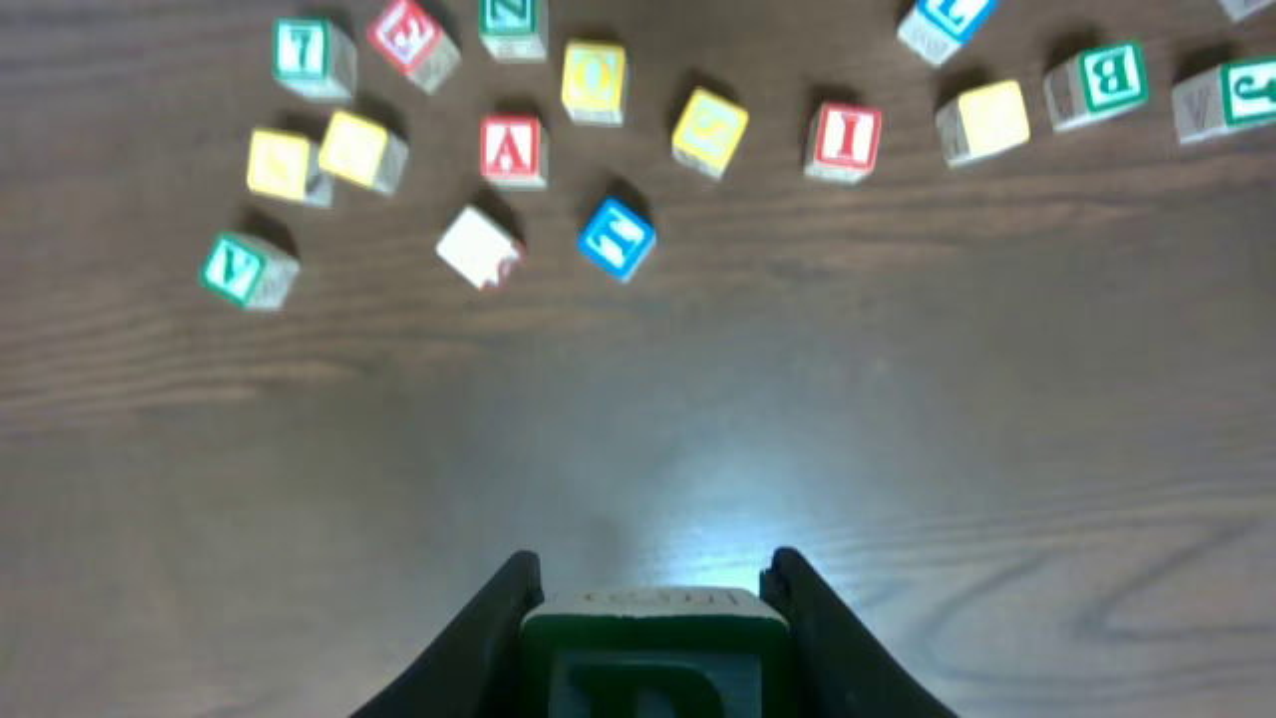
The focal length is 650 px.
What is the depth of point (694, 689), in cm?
7.1
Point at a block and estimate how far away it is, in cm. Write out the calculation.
Location: (714, 120)
Opposite edges: (692, 166), (725, 100)
Size in the image = sqrt((725 - 692)^2 + (166 - 100)^2) = 74 px
True size: about 3.5 cm
Distance from the camera = focal length * true size / size in the image = 650 * 3.5 / 74 = 30.7 cm
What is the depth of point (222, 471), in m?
0.378
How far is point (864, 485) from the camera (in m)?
0.364
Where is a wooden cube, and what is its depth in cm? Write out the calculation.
Location: (844, 136)
Opposite edges: (810, 139), (875, 148)
Size in the image = sqrt((875 - 810)^2 + (148 - 139)^2) = 66 px
True size: about 3.2 cm
Distance from the camera = focal length * true size / size in the image = 650 * 3.2 / 66 = 31.5 cm
